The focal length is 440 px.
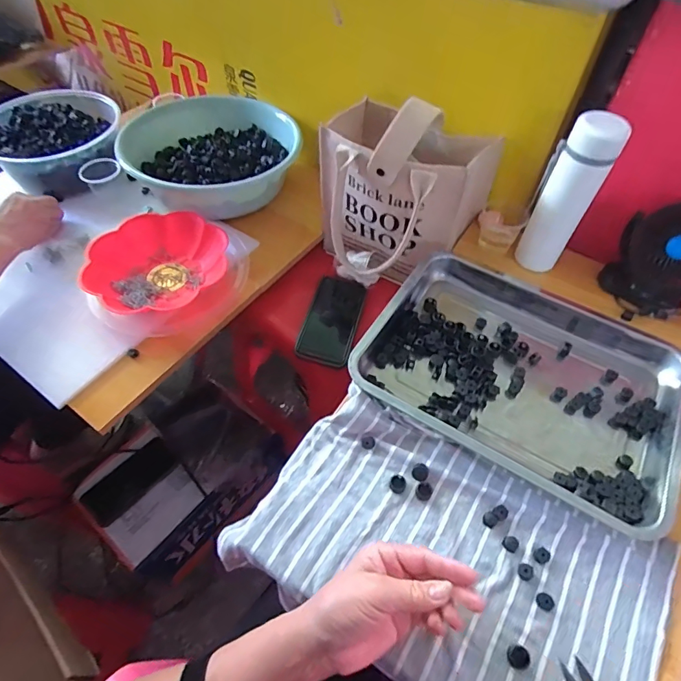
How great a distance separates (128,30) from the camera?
911 millimetres

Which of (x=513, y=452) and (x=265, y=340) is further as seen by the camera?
(x=265, y=340)

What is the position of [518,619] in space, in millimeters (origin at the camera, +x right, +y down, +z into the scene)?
(157, 247, 384)

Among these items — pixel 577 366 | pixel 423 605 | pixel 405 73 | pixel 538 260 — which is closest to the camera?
pixel 423 605

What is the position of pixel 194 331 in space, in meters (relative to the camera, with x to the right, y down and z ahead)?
(-0.207, -0.012, 0.616)

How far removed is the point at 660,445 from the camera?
18.26 inches

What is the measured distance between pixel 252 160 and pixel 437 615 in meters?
0.70

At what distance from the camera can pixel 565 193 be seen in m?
0.54

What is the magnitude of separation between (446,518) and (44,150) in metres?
0.85

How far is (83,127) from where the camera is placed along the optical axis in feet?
2.49

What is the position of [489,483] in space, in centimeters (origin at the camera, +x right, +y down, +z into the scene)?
(15.6, 15.0, 45.6)

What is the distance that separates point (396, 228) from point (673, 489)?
1.465 feet

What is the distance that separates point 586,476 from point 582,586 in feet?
0.34

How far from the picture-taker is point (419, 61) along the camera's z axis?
2.328ft

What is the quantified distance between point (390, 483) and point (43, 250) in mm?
620

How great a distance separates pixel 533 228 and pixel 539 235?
1.7 centimetres

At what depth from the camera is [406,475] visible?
1.493 ft

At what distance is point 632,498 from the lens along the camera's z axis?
0.43 metres

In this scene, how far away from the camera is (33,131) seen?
767 millimetres

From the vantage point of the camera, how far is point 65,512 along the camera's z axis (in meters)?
0.76

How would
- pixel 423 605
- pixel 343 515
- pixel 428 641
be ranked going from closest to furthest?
pixel 423 605
pixel 428 641
pixel 343 515

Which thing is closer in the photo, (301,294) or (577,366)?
(577,366)

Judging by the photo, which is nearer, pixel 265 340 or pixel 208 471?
pixel 208 471
